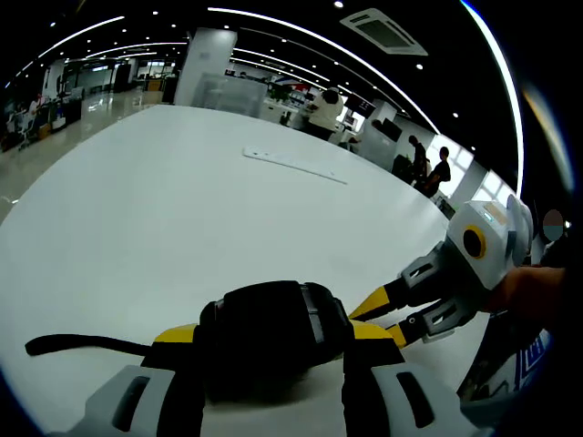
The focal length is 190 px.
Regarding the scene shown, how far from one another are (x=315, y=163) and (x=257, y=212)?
363 mm

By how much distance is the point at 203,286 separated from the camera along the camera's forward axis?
0.16 meters

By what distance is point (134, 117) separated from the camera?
422 mm

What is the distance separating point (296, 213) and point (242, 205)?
0.281 ft

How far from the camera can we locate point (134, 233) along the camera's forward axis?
166mm

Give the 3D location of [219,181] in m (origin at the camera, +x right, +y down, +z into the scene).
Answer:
(-0.100, -0.078, 0.295)

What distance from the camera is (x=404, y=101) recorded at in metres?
4.05

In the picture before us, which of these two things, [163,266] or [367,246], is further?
[367,246]

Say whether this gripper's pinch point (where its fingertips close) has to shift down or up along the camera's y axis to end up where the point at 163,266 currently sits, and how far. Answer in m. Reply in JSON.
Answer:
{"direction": "up", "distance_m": 0.025}

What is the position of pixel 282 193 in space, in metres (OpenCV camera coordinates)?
(0.003, -0.065, 0.338)

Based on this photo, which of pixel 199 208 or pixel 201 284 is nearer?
pixel 201 284

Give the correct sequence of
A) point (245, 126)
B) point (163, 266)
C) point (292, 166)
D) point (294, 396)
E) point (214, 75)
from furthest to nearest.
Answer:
point (214, 75) > point (245, 126) > point (292, 166) > point (163, 266) > point (294, 396)

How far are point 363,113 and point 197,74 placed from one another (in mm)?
3983

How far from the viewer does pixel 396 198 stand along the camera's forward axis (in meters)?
0.67

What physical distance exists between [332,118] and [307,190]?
2720mm

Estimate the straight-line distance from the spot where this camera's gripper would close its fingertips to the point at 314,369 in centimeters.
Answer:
6.8

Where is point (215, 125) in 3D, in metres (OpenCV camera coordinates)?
(-0.213, -0.342, 0.540)

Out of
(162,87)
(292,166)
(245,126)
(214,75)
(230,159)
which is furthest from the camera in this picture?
(162,87)

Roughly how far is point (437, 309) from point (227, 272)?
206 mm

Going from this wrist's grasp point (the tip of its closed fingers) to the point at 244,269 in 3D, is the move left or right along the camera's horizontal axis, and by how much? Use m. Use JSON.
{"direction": "left", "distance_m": 0.040}

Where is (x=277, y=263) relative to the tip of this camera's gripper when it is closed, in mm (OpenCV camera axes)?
(-8, -22, 98)

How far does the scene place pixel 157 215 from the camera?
19.7 cm

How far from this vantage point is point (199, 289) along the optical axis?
156mm

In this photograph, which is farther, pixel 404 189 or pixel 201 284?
pixel 404 189

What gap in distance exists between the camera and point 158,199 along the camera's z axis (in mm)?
216

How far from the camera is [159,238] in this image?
0.18 metres

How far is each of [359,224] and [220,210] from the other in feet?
0.85
